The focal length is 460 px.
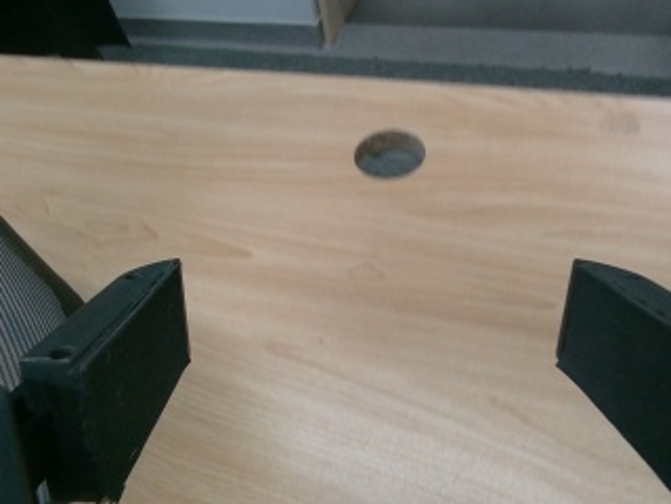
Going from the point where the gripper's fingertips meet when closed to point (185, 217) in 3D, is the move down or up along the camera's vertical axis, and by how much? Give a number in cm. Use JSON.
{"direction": "up", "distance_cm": 3.2}

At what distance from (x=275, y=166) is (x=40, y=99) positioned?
280 millimetres

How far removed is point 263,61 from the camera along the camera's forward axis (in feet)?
5.066

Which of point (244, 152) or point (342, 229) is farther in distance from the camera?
point (244, 152)

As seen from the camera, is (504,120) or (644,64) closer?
(504,120)

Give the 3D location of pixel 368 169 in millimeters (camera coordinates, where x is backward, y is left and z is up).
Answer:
(-316, -22, 57)

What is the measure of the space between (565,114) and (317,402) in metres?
0.259

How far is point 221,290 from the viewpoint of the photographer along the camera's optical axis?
27.2 cm

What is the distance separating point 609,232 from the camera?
258mm

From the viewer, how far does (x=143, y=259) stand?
29.7 centimetres

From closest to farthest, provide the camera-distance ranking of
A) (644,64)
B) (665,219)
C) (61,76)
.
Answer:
(665,219)
(61,76)
(644,64)

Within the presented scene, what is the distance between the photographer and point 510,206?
279 millimetres

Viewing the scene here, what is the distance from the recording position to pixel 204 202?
319 millimetres

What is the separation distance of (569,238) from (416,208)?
3.53 inches

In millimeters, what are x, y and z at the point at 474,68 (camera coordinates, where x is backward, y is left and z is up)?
(-1349, -414, 544)

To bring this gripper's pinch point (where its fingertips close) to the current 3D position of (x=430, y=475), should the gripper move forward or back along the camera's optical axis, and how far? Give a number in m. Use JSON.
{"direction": "forward", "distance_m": 0.086}

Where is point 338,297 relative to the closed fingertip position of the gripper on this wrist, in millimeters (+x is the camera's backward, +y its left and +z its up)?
(-146, 7, -17)

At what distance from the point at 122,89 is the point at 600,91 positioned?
1235mm

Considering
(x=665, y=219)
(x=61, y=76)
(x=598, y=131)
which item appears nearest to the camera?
(x=665, y=219)

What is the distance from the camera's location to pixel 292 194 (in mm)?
311

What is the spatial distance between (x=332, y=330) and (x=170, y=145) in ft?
0.712

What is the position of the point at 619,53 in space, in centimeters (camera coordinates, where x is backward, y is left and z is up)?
(-129.3, -81.1, 56.5)

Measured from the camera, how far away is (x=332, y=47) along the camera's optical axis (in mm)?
1530

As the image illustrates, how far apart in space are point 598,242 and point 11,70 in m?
0.579

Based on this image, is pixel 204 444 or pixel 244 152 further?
pixel 244 152

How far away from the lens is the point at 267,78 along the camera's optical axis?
0.400m

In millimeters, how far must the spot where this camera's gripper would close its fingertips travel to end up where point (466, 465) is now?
131
